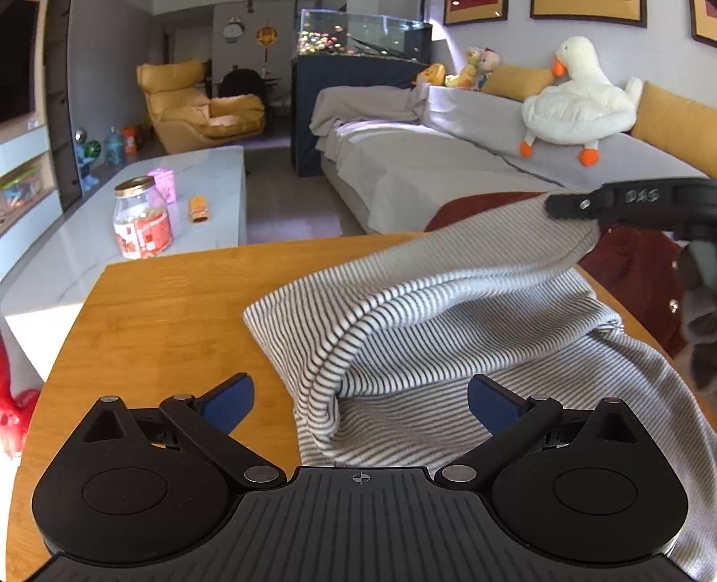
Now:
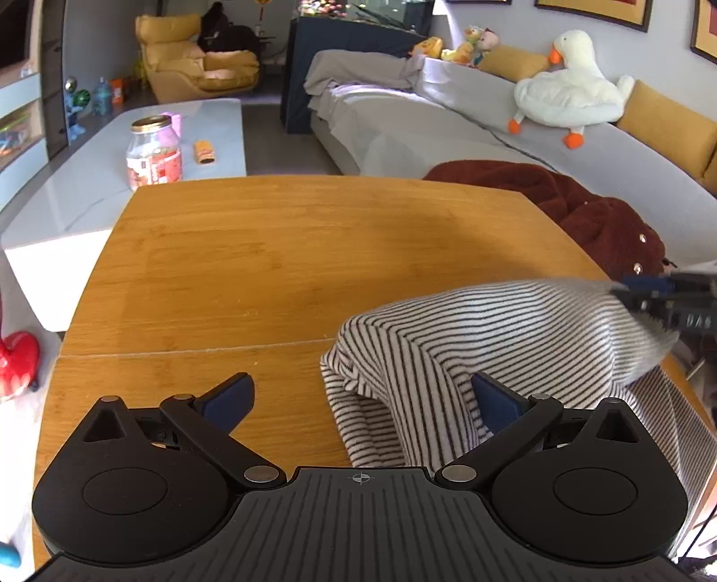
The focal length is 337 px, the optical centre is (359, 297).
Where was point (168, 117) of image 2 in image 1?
[151, 178]
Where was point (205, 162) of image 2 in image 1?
[198, 221]
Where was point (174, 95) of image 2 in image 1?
[181, 144]
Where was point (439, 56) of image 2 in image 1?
[443, 83]
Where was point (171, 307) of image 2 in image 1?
hidden
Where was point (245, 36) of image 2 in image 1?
[249, 79]
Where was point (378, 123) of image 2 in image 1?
[384, 161]
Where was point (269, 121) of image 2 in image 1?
[280, 165]
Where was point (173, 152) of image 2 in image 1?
[159, 215]
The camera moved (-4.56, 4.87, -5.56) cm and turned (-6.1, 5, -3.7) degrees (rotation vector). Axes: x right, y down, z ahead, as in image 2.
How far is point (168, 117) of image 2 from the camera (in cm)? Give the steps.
Same point in image 1: (151, 178)
Lens distortion: too large to triangulate
Depth by eye ≈ 51.6 cm
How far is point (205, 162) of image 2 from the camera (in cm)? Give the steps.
Same point in image 1: (198, 221)
Lens distortion: too large to triangulate
Depth by eye ≈ 68.8 cm
